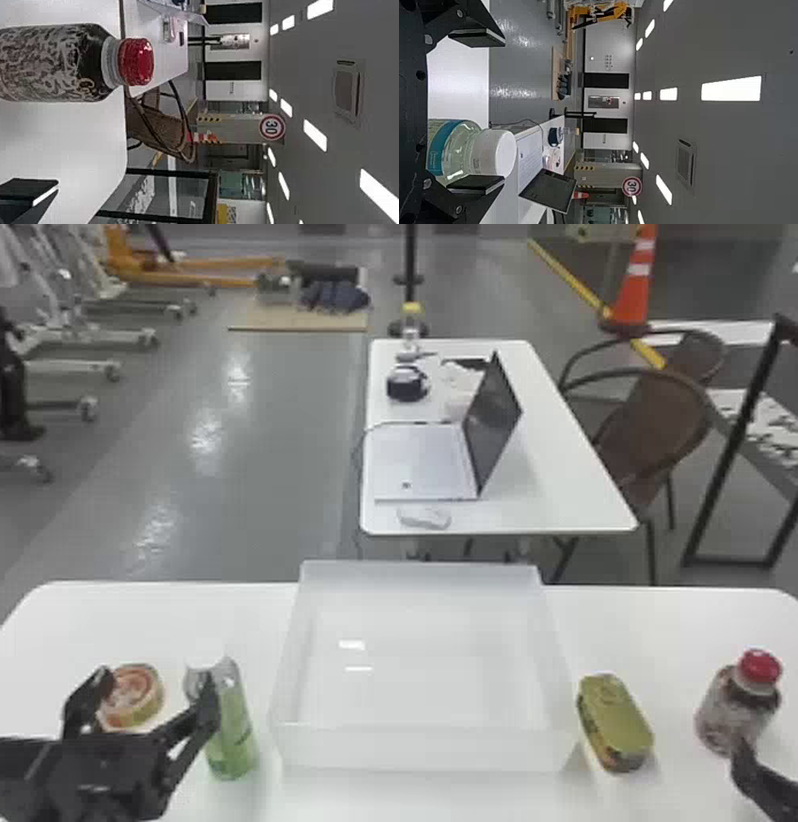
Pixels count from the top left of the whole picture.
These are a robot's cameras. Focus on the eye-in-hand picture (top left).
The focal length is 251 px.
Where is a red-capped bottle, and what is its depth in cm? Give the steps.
Position in the image: (51, 63)
Edge pixels: (66, 24), (66, 101)
Size in pixels = 101 - 24 = 77 px
Real size ~ 6.1 cm
Depth = focal length * real size / size in pixels = 251 * 6.1 / 77 = 19.9 cm
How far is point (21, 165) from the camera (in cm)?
24.2
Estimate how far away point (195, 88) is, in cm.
778.6
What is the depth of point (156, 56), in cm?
108.6
